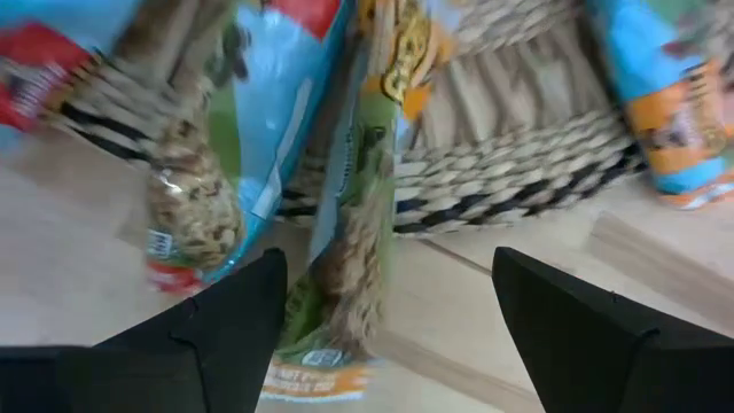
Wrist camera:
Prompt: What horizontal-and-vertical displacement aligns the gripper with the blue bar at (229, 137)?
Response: left 48 mm, then up 37 mm

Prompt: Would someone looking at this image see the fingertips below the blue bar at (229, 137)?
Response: yes

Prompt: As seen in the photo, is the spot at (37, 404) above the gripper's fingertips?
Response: no

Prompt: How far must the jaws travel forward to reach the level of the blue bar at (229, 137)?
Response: ~8 mm

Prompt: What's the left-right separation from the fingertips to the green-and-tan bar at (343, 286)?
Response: left 16 mm

